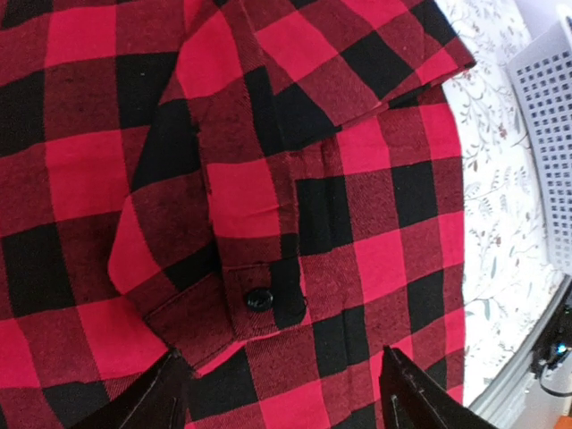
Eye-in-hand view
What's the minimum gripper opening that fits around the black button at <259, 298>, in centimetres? 1.2 centimetres
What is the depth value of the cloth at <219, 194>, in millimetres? 125 millimetres
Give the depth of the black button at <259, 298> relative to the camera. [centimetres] 13.0 centimetres
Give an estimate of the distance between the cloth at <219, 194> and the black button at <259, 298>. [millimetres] 48 millimetres
